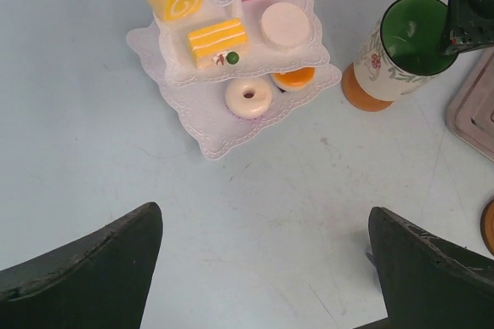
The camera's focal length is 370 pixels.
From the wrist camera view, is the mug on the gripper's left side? no
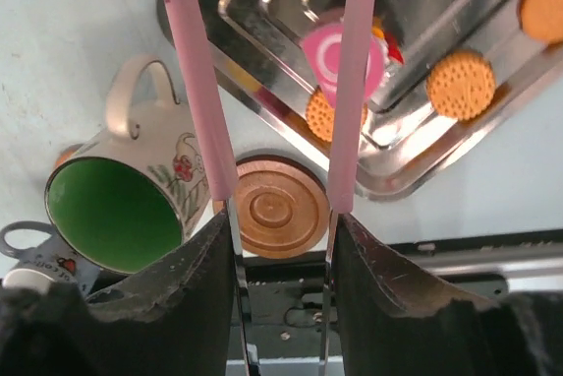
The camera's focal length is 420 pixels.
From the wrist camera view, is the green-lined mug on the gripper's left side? yes
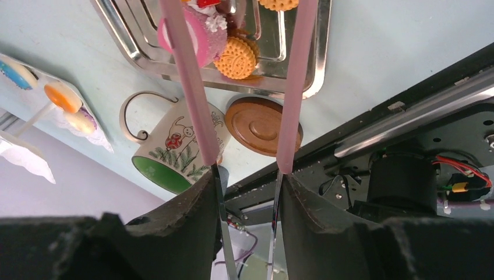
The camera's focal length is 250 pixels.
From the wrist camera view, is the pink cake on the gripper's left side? yes
